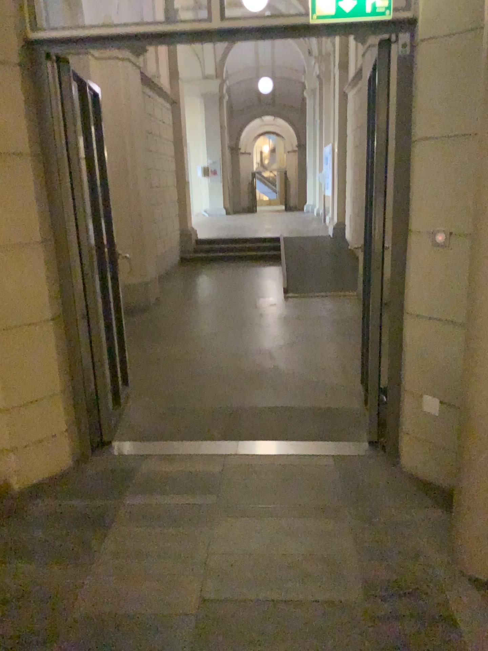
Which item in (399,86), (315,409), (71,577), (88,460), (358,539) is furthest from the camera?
(315,409)

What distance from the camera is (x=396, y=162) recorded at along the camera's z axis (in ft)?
8.63

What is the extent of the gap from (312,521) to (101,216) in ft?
6.92

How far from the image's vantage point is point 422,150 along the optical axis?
2.44 m

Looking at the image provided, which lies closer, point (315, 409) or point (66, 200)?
point (66, 200)

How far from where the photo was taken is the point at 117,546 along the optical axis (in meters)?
2.27

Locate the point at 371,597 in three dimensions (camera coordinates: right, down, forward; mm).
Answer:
(463, 1009, 1946)

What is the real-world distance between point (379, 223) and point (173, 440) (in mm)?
1734

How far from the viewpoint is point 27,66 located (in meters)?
2.55

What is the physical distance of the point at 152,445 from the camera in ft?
10.3

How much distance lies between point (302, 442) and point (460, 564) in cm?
117

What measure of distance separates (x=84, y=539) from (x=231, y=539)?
2.09ft

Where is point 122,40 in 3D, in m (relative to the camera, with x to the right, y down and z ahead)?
(-0.57, -1.31, 2.53)

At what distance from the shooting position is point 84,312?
306 cm

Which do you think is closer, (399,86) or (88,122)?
(399,86)

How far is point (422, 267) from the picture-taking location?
2576mm

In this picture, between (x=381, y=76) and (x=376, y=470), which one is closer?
(x=381, y=76)

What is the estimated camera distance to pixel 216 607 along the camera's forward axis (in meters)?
1.92

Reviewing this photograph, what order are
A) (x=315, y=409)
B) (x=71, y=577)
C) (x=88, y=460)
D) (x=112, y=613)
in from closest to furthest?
1. (x=112, y=613)
2. (x=71, y=577)
3. (x=88, y=460)
4. (x=315, y=409)

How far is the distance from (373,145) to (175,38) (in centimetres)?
112

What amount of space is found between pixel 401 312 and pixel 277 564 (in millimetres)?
1372

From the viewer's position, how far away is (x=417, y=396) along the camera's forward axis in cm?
269

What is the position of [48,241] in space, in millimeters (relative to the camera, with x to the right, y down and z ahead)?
(-983, -387, 2719)
